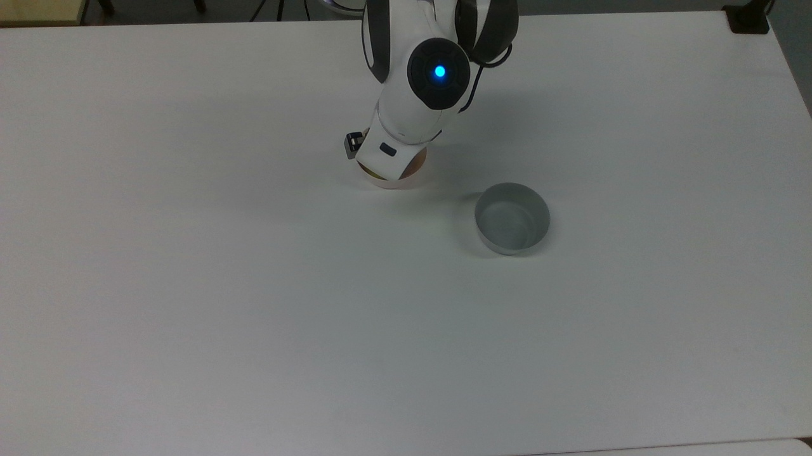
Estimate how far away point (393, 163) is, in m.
0.717
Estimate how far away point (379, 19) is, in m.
0.619
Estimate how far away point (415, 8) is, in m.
0.608
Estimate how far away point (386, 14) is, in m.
0.614
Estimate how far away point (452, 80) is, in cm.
58.5
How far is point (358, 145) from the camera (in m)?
0.813
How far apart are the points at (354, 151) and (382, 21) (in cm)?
24.2
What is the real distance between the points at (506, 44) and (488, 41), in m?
0.028
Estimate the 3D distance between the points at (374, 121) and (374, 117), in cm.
0.6
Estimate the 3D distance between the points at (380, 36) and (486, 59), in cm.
14.7
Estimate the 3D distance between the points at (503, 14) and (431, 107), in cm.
14.9
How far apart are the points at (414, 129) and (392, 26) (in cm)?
11.4
